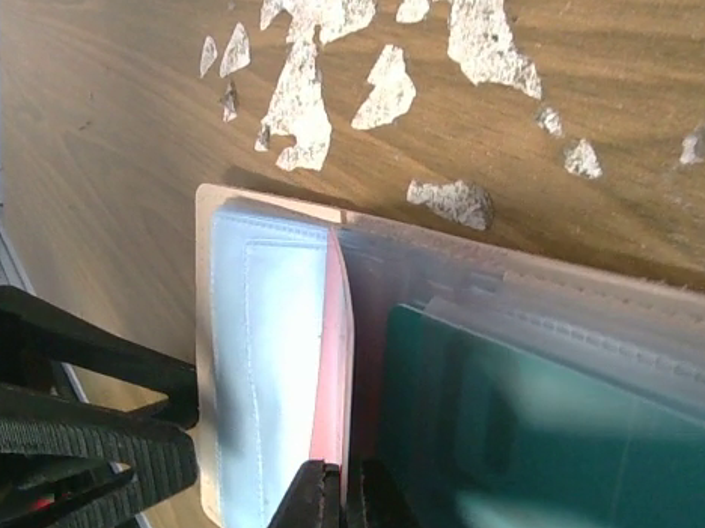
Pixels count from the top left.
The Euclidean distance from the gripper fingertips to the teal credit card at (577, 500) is 1.4 in.
